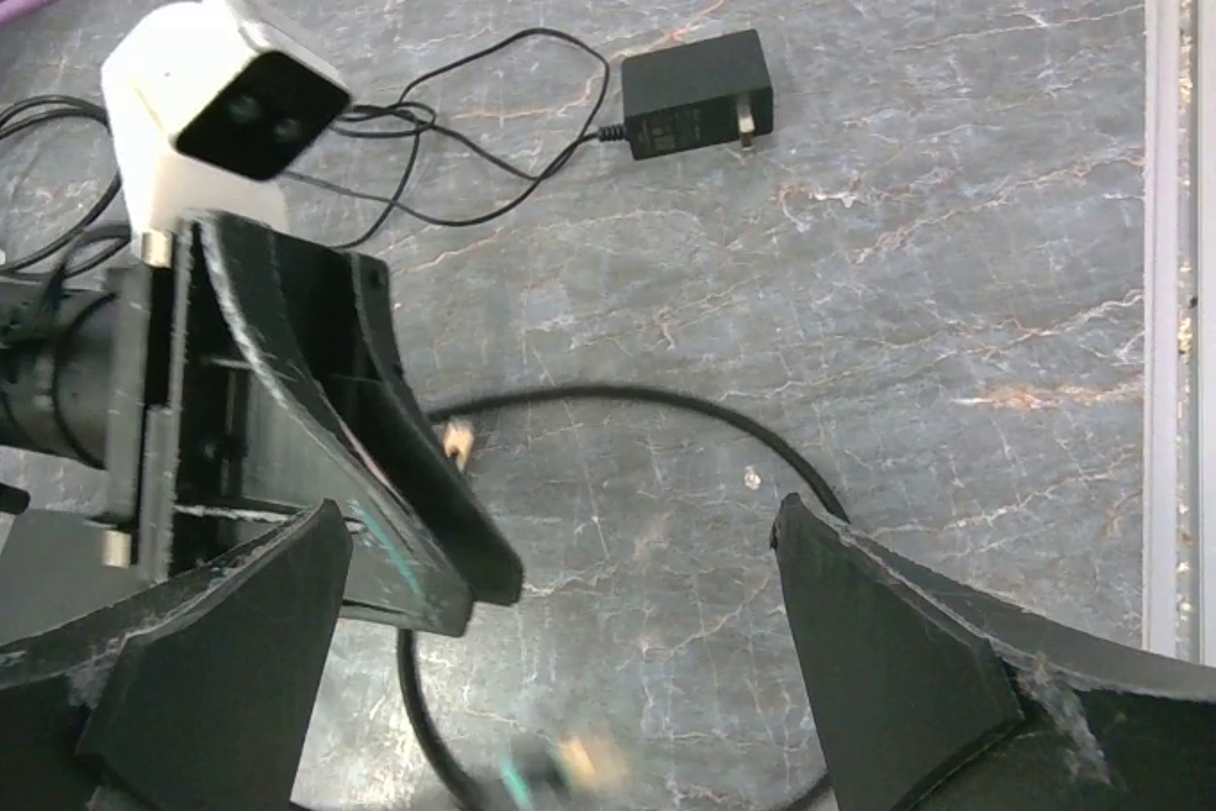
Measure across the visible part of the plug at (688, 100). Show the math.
Actual span ≈ 7.1 cm
Endpoints: (625, 113), (771, 84)
Apparent span = sqrt((771 - 625)^2 + (113 - 84)^2) = 149 px
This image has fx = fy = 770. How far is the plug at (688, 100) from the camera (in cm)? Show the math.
Depth = focal length * actual span / apparent span = 770 * 7.1 / 149 = 36.7 cm
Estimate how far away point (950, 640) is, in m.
0.083
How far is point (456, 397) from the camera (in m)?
0.389
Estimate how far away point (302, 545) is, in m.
0.123
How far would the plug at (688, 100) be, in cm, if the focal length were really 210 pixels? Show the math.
Depth = focal length * actual span / apparent span = 210 * 7.1 / 149 = 10.0 cm
